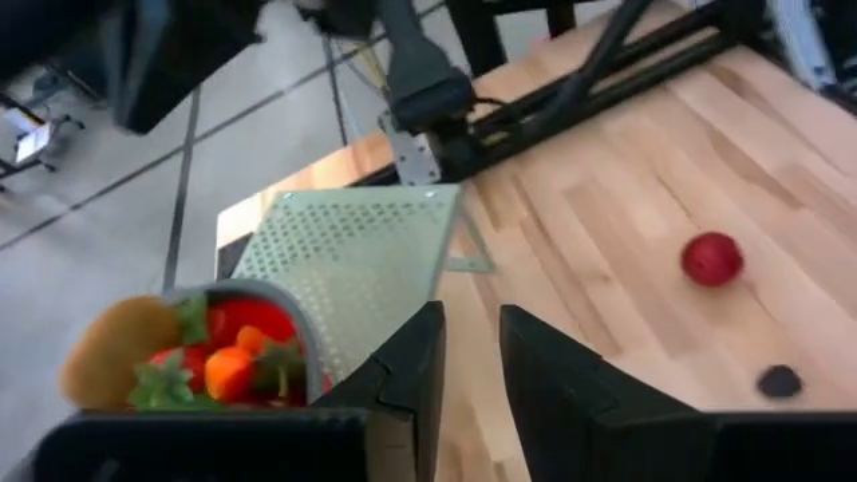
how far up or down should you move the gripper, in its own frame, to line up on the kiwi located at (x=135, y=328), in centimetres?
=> 8.2 down
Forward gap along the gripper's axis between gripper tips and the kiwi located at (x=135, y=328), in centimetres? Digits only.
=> 13.1
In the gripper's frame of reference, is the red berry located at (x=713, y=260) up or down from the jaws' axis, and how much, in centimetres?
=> 7.8 down
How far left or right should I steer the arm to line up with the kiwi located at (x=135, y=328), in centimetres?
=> 19.1 to the left
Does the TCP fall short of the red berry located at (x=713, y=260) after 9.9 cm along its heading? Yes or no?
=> yes
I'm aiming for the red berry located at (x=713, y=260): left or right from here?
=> right
